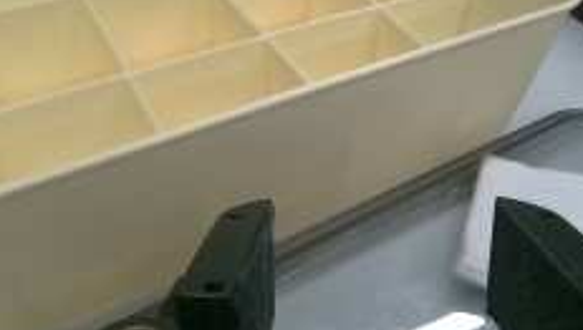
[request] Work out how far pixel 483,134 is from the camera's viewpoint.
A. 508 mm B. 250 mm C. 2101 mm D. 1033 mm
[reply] B
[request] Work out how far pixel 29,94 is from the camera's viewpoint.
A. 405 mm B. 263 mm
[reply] B
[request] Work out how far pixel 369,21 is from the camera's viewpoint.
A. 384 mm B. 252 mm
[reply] B
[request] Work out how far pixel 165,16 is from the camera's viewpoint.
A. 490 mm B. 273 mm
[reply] B
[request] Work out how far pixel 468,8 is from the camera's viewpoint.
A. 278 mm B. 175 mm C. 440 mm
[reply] A
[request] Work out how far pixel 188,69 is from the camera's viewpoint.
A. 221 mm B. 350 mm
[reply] A
